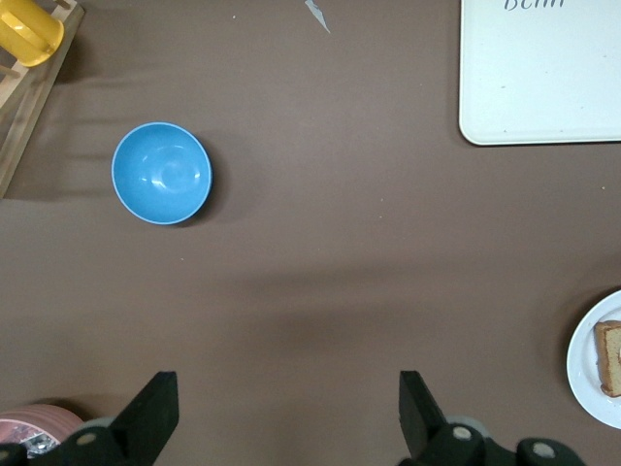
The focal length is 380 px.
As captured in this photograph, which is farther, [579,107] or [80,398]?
[80,398]

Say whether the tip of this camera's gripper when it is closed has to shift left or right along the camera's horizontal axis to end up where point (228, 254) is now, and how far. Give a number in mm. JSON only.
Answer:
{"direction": "left", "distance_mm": 116}

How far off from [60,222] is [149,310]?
0.186 m

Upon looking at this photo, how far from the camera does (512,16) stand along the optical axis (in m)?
0.505

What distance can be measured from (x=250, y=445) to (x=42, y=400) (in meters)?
0.343

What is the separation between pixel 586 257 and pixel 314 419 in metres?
0.475

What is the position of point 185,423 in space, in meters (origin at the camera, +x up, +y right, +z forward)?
(-0.298, -0.204, 0.596)

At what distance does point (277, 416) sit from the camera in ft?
1.933

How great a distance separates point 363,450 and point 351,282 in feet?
0.903

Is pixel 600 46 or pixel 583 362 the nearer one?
pixel 600 46

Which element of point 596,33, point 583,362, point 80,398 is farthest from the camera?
point 80,398

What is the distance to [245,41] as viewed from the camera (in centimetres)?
52.0

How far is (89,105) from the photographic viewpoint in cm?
53.8

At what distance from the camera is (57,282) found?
0.573 metres

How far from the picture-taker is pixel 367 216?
545mm

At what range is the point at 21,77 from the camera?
19.15 inches

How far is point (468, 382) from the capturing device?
0.573 meters

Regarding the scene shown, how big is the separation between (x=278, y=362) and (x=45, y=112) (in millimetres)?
504

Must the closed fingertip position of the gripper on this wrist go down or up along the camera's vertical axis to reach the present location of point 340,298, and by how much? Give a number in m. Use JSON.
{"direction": "down", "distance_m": 0.029}

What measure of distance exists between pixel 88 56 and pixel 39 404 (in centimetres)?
54.1

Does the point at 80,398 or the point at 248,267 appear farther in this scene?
the point at 80,398

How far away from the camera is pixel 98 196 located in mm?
554

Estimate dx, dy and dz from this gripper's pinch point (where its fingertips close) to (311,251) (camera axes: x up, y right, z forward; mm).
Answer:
(41, 8, 390)

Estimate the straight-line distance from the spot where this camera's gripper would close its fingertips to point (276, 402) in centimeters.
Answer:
46.8

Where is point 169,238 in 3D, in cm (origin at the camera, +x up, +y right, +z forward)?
(-0.1, -21.5, 55.9)

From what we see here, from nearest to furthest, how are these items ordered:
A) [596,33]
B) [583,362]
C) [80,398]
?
[596,33], [583,362], [80,398]

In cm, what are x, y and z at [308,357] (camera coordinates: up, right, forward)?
(-18.4, -0.8, 57.5)
